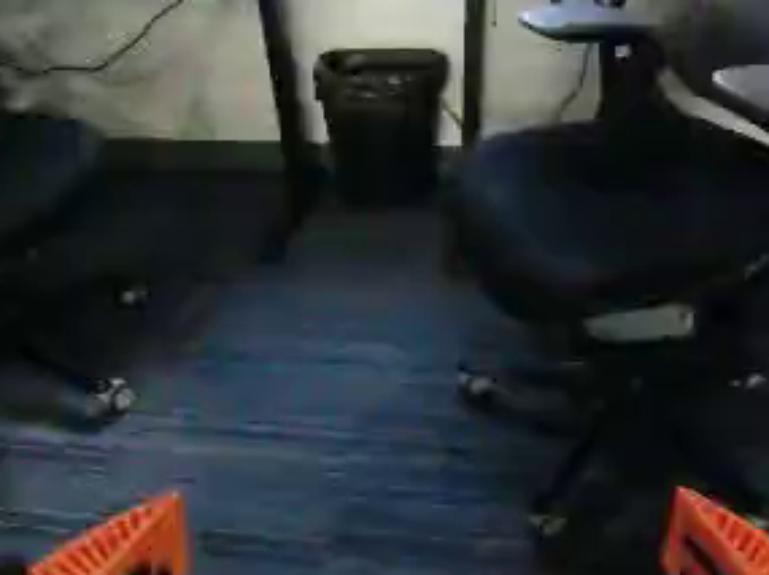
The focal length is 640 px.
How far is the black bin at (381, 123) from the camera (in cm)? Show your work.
Real size ≈ 43.5 cm
Edges: (381, 49), (381, 206)
Size in pixels = 206 - 49 = 157 px
Depth = focal length · real size / size in pixels = 640 · 43.5 / 157 = 177.3 cm
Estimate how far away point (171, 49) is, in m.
1.994
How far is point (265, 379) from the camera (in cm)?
142.2
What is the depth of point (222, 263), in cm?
176.5
